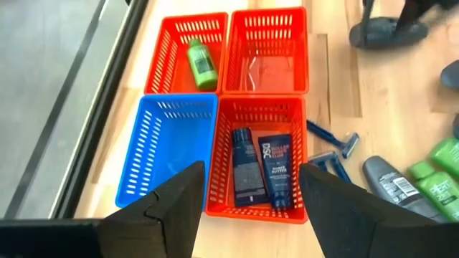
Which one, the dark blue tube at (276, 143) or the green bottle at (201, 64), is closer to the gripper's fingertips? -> The dark blue tube
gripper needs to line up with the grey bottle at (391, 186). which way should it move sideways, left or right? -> Right
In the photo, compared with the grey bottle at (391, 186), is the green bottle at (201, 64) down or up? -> Up
